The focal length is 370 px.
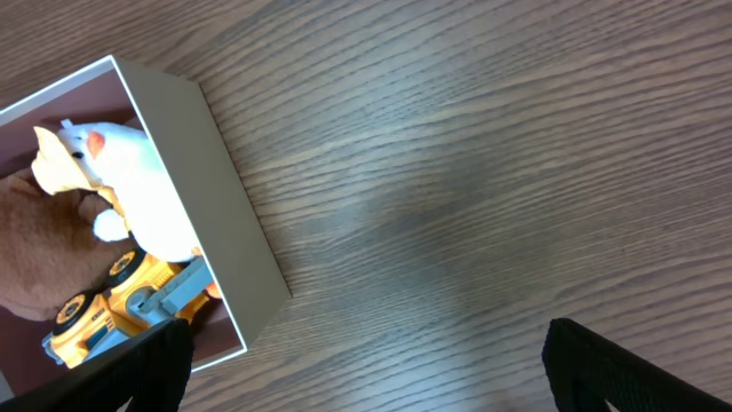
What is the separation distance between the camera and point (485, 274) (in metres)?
0.29

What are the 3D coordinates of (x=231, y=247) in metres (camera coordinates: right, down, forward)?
(-0.088, 0.029, 0.248)

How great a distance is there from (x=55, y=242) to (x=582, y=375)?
31.4cm

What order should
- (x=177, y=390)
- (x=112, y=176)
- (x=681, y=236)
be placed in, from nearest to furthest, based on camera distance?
(x=177, y=390), (x=112, y=176), (x=681, y=236)

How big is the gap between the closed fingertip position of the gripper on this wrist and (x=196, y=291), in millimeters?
192

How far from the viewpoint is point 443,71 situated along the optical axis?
0.28 m

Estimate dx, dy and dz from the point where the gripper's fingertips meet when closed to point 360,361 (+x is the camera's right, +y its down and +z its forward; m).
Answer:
(-0.001, 0.098, 0.220)

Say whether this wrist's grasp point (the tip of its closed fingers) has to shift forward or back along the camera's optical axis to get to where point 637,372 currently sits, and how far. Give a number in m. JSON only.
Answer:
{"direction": "back", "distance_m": 0.031}

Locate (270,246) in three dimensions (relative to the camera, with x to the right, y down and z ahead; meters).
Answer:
(-0.077, 0.035, 0.310)

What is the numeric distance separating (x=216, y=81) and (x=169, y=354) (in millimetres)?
258

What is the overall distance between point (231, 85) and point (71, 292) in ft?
0.63

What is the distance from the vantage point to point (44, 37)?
1.010 feet

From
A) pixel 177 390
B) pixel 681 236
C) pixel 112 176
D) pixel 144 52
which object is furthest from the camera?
pixel 144 52

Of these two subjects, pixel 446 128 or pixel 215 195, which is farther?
pixel 446 128

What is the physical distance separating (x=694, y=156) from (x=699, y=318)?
0.12m

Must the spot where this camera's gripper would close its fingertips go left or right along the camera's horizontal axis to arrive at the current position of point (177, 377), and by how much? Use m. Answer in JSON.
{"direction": "left", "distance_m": 0.045}

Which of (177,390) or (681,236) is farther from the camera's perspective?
(681,236)

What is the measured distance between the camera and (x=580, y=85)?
10.50 inches

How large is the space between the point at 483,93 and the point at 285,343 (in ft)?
0.85

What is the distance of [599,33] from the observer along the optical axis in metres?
0.26

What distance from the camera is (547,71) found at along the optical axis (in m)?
0.27

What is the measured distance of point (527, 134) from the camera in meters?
0.28

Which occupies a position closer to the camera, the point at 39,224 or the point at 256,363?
the point at 39,224

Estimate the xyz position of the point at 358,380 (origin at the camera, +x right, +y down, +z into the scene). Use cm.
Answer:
(-0.4, 15.1, 31.8)

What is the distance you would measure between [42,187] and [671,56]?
441mm

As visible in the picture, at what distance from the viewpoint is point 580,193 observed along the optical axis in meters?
0.28

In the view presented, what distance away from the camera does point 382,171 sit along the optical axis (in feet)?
0.95
